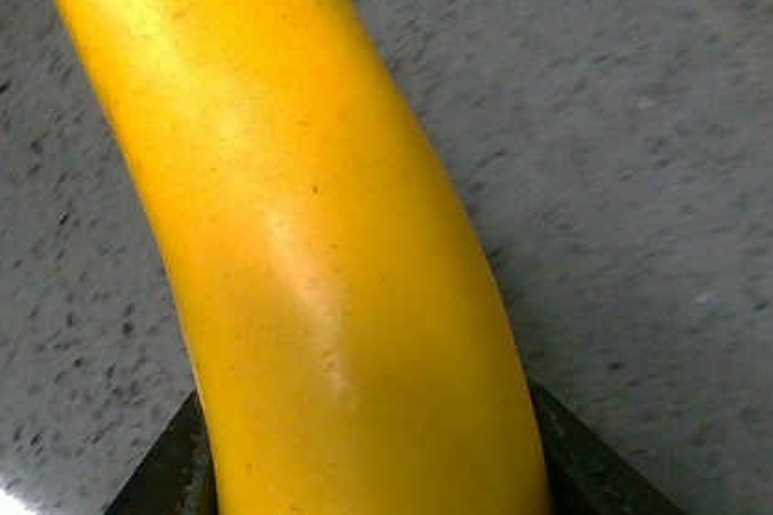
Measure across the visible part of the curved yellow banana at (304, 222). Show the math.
Real size ≈ 3.2 cm
Edges: (164, 259), (448, 184)
Apparent size = sqrt((448 - 164)^2 + (259 - 184)^2) = 294 px
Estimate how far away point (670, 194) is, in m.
0.15
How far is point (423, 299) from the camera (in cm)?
7.1
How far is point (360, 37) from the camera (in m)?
0.08
